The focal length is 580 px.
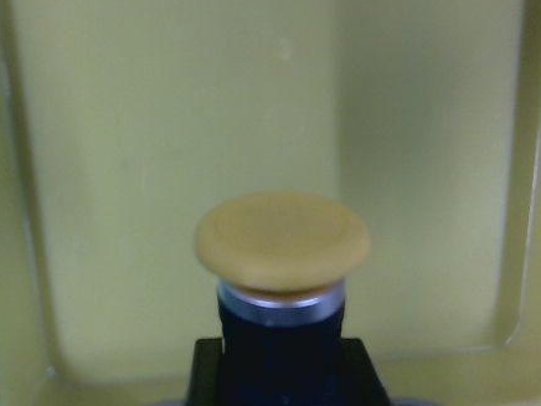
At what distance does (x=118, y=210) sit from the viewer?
23.6 cm

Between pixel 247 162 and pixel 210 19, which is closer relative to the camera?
pixel 210 19

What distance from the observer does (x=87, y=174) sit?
0.23m

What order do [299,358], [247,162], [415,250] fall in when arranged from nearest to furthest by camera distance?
[299,358] < [247,162] < [415,250]

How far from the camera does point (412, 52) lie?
0.759 feet

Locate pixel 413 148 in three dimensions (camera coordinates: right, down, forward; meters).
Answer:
(0.060, -0.023, 0.244)

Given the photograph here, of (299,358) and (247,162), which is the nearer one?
(299,358)

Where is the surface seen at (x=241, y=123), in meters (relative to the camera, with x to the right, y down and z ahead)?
(-0.012, -0.032, 0.231)

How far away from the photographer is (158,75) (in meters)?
0.22

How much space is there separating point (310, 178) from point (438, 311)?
0.292 feet

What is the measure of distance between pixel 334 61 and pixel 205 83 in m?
0.05

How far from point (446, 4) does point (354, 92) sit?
0.160 ft

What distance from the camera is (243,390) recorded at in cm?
14.0

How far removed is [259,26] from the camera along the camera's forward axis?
0.22 meters

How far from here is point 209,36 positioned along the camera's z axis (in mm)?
218

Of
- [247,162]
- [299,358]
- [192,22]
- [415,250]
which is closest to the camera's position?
[299,358]

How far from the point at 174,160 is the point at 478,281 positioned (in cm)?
14.7

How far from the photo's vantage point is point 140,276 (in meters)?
0.25

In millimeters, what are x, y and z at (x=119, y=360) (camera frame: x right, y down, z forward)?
(-67, 70, 259)

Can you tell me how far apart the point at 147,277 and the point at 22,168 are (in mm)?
69

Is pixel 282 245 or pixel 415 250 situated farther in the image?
pixel 415 250

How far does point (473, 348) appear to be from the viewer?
0.921ft

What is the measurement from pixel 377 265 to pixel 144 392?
0.12 metres
